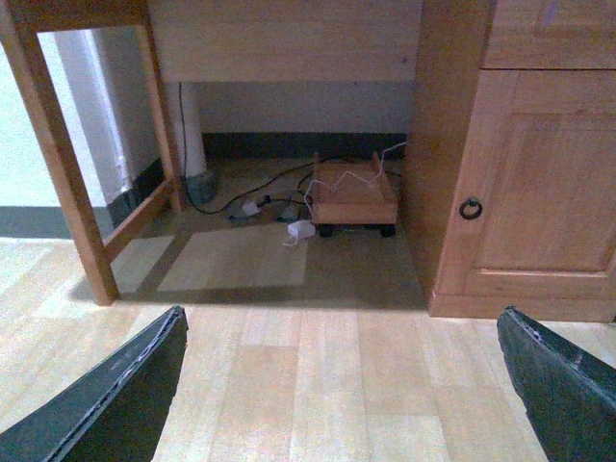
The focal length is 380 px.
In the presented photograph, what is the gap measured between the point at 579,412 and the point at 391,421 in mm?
657

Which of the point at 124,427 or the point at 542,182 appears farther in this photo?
the point at 542,182

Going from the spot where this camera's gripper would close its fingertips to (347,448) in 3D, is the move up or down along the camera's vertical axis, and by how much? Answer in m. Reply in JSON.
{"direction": "down", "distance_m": 0.324}

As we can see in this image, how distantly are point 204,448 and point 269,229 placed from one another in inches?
27.23

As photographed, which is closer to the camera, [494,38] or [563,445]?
[563,445]

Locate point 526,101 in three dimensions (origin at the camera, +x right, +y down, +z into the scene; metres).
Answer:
(0.365, -0.225, 0.636)

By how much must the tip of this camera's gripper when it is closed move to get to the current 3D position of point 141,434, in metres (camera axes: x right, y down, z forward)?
(-0.042, 0.019, -0.022)

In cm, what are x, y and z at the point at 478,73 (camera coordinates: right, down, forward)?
(28.2, -26.8, 63.0)

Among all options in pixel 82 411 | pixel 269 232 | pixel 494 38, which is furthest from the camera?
pixel 269 232

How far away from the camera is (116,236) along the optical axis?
0.94 m

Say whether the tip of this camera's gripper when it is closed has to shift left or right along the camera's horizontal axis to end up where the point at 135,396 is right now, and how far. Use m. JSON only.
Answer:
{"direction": "left", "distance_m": 0.042}

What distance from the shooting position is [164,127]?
3.691ft

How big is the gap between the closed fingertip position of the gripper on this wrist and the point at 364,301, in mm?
846

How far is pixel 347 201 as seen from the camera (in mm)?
1203

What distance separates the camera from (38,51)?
0.66 m

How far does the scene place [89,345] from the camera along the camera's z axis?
0.81 metres

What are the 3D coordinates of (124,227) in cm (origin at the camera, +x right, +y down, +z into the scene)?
(-47.0, -2.0, 97.7)

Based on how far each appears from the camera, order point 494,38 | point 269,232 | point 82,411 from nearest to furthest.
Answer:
point 82,411
point 494,38
point 269,232

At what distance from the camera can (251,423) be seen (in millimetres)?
660

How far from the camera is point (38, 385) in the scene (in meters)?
0.72

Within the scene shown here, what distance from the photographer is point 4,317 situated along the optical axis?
0.88 meters

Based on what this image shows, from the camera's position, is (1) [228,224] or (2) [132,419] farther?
(1) [228,224]

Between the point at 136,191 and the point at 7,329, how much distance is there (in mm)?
504

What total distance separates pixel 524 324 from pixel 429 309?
817 millimetres

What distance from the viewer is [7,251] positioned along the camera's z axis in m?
1.10

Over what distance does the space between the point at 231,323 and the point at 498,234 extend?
599mm

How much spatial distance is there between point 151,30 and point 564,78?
96.2 cm
